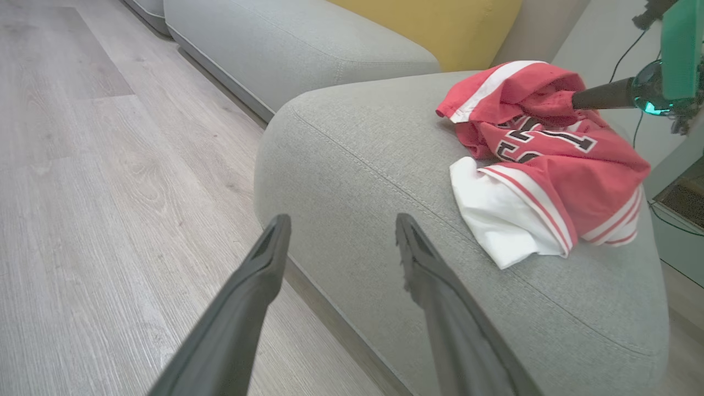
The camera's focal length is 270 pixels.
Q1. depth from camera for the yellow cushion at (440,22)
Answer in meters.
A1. 0.949 m

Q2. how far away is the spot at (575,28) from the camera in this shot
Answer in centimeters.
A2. 106.8 cm

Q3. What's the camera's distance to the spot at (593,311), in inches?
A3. 9.2 in

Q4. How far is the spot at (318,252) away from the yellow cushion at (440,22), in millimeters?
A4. 961 mm

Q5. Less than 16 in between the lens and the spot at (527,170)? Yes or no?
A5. yes

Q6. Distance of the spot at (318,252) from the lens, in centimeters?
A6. 38.6 cm

